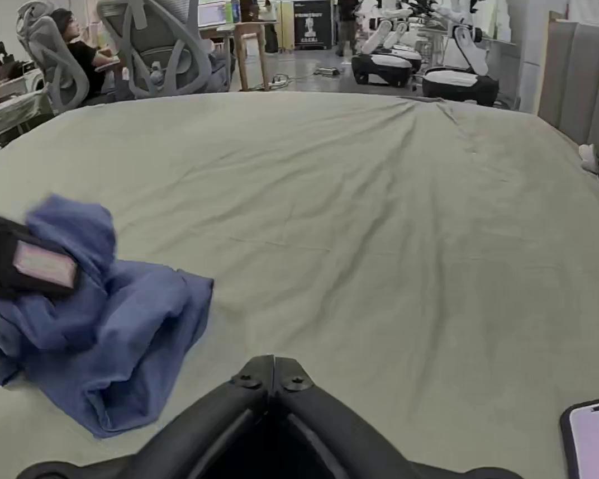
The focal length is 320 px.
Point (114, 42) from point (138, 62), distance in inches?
6.9 inches.
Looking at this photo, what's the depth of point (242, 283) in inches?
12.3 inches.
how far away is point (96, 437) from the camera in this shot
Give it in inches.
7.0 inches.
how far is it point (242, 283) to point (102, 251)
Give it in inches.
5.5 inches.
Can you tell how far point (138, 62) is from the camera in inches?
48.6 inches.
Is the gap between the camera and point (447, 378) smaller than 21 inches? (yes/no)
Yes.
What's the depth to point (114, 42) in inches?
45.6 inches.
